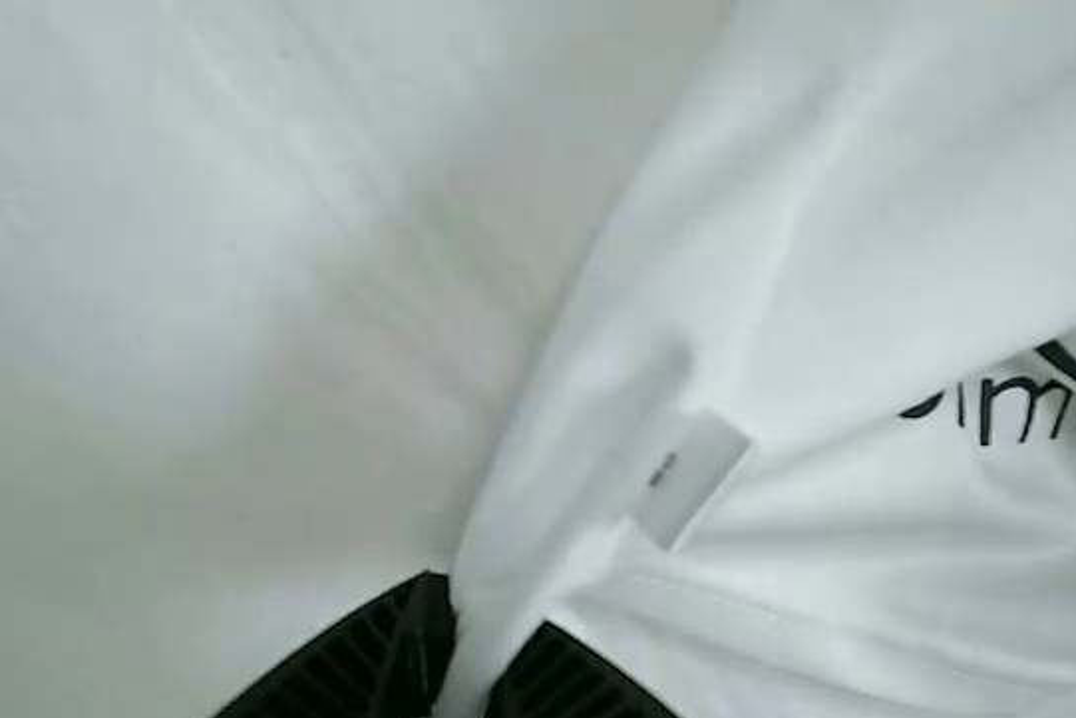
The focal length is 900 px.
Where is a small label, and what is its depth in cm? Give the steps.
Position in the image: (691, 478)
Edge pixels: (646, 534), (728, 424)
Span in pixels = sqrt((728 - 646)^2 + (534 - 424)^2) = 137 px
Real span: about 2.3 cm
Distance from the camera = focal length * real span / span in pixels = 900 * 2.3 / 137 = 15.1 cm
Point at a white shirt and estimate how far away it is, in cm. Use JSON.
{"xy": [864, 237], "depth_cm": 15.3}
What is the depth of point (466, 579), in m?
0.146
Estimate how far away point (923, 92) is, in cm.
14.8
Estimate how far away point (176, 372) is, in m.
0.170
